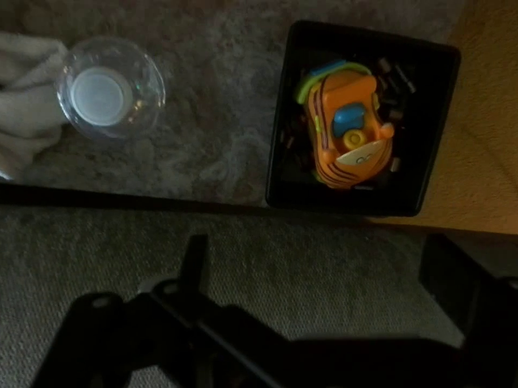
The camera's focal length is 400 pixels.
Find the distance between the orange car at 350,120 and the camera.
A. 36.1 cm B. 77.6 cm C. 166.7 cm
A
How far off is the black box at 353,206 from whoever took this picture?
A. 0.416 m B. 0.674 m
A
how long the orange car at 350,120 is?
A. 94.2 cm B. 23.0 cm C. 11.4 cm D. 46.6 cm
C
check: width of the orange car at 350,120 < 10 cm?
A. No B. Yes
B
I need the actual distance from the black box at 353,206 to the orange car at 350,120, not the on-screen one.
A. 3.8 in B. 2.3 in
A
